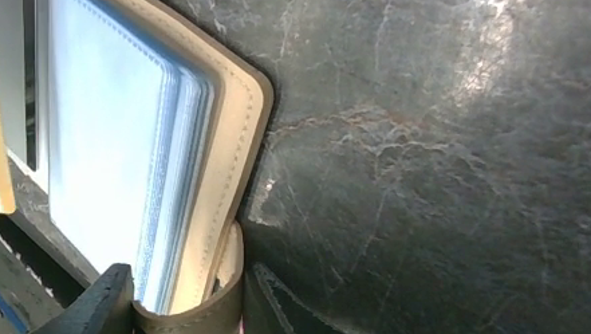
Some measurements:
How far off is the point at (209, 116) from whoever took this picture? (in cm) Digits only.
13.2

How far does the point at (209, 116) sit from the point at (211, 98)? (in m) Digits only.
0.004

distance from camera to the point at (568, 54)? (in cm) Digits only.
8.8

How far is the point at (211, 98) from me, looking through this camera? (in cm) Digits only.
13.0

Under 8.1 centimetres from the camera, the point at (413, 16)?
no

